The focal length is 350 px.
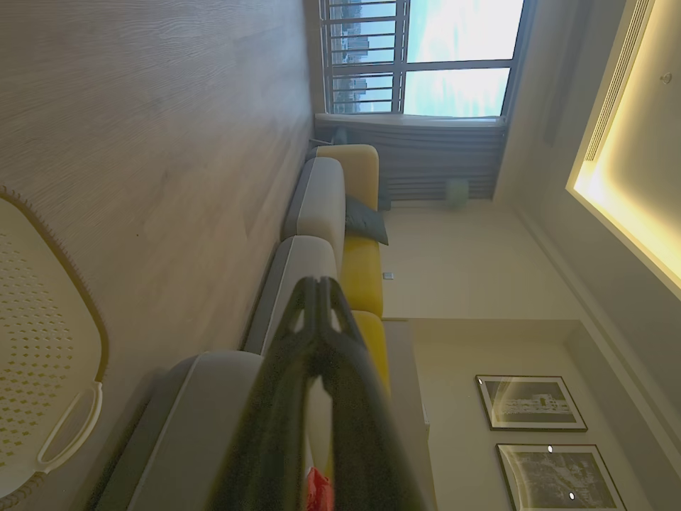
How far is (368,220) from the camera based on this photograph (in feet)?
10.10

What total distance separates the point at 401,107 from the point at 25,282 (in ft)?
13.77

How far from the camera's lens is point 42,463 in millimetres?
362

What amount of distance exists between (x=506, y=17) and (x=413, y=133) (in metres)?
1.59

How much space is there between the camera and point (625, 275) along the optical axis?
107.93 inches

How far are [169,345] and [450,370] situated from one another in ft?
7.97

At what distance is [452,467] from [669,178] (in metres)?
2.63

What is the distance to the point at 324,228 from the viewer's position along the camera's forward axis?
214.6 cm

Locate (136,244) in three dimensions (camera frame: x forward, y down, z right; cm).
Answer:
(76.0, -2.5, -46.4)

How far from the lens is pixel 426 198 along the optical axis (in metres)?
4.24

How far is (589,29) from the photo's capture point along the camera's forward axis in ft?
10.57

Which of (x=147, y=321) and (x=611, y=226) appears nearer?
(x=147, y=321)

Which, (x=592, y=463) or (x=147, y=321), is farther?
(x=592, y=463)

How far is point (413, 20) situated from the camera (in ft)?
11.67

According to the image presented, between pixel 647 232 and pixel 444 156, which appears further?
pixel 444 156

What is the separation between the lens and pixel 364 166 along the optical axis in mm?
3127

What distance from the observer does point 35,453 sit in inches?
14.51

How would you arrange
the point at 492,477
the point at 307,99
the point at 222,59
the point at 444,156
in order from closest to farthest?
the point at 222,59 → the point at 492,477 → the point at 307,99 → the point at 444,156

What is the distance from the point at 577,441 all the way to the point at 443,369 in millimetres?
969

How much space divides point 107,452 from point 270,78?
1.91m

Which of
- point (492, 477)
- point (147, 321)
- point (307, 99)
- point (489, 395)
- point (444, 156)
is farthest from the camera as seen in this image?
point (444, 156)

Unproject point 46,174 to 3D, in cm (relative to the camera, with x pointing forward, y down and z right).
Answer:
(52.6, -13.2, -47.9)

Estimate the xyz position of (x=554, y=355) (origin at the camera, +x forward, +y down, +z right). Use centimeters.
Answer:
(293.0, 83.2, 176.3)
